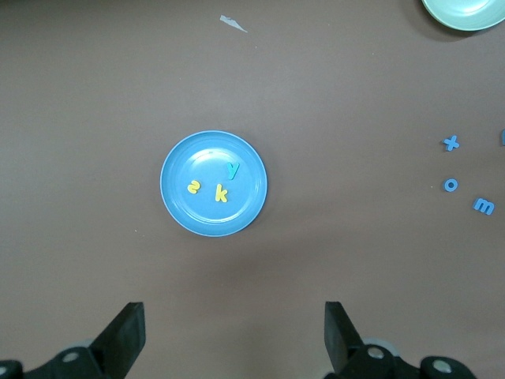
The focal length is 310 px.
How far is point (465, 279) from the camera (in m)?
0.618
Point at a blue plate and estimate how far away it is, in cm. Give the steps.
Location: (213, 181)
Endpoints: (160, 183), (267, 183)
Apparent size = 267 - 160 = 107 px
True size ≈ 19.8 cm
Distance = focal length * true size / apparent size = 310 * 19.8 / 107 = 57.4 cm
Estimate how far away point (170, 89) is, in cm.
56.5
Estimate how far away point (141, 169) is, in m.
0.584
